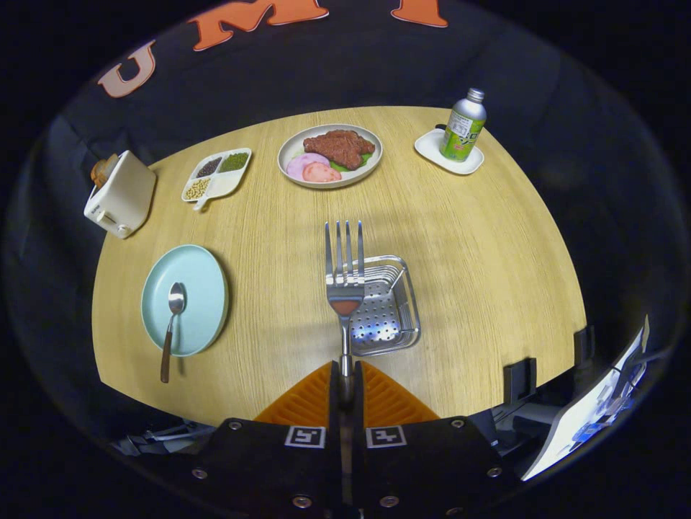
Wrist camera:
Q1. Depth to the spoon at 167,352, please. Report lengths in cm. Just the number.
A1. 26.3

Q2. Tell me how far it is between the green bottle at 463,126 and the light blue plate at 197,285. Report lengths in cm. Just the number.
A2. 54.9

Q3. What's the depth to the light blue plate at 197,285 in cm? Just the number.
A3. 34.6

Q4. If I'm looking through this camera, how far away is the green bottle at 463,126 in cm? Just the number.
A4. 30.1

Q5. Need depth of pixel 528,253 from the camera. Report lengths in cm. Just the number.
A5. 31.2

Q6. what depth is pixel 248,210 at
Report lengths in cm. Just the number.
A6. 40.6

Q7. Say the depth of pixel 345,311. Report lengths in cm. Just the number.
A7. 14.6

